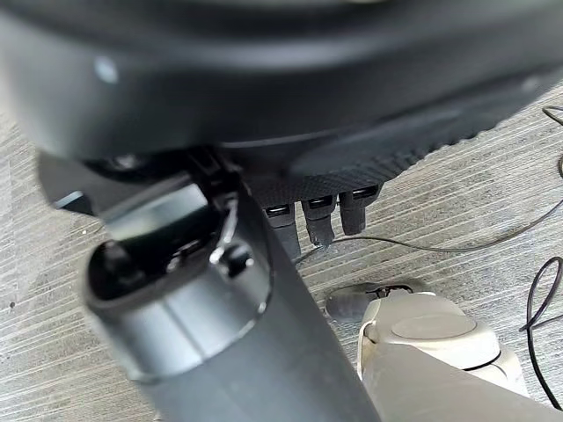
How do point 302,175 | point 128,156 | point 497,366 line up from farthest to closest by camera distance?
point 497,366, point 302,175, point 128,156

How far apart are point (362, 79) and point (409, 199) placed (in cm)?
54.0

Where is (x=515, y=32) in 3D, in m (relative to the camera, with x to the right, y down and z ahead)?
(0.046, -0.037, 0.051)

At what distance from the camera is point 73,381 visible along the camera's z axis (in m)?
0.727

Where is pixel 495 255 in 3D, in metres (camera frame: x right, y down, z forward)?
(0.405, 0.066, 0.500)

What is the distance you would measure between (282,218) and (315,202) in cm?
1.9

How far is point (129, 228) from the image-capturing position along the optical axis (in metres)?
0.062

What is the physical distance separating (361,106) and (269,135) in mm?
22

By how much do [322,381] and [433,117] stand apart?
75mm

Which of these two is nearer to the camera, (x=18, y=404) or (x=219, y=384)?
(x=219, y=384)

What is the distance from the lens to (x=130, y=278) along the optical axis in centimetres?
6.2

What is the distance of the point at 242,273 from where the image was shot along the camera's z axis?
0.062m

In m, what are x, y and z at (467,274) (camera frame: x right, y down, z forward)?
(0.358, 0.104, 0.510)

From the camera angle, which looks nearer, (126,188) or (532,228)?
(126,188)

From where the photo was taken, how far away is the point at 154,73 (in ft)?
0.149

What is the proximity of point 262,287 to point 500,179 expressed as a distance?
0.617 metres

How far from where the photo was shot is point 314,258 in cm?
57.2

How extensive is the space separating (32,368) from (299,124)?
1.133 m

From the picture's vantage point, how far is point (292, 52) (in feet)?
0.153

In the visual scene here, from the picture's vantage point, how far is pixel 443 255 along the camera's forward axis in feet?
1.708

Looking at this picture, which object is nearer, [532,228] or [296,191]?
[296,191]

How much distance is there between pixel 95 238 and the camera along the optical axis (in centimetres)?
73.0

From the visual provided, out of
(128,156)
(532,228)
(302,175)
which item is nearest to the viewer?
(128,156)
